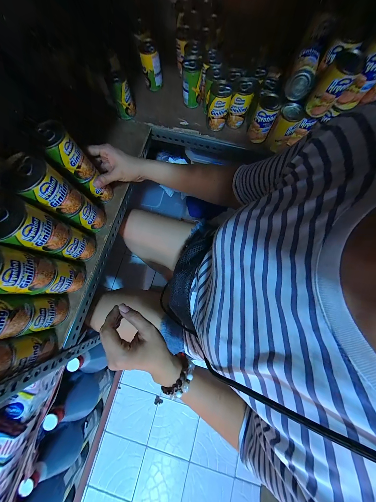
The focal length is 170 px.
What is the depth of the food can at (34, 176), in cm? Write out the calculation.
Endpoints: (4, 163), (82, 204)
Physical size ≈ 14.4 cm
Size in pixels = sqrt((82 - 4)^2 + (204 - 163)^2) = 88 px
Distance from the camera = focal length * physical size / size in pixels = 170 * 14.4 / 88 = 27.8 cm
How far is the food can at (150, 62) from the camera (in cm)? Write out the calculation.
Endpoints: (146, 39), (156, 91)
Physical size ≈ 14.8 cm
Size in pixels = sqrt((156 - 146)^2 + (91 - 39)^2) = 53 px
Distance from the camera = focal length * physical size / size in pixels = 170 * 14.8 / 53 = 47.5 cm
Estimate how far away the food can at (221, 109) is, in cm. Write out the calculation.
Endpoints: (223, 80), (214, 131)
Physical size ≈ 13.4 cm
Size in pixels = sqrt((223 - 214)^2 + (131 - 80)^2) = 52 px
Distance from the camera = focal length * physical size / size in pixels = 170 * 13.4 / 52 = 43.8 cm
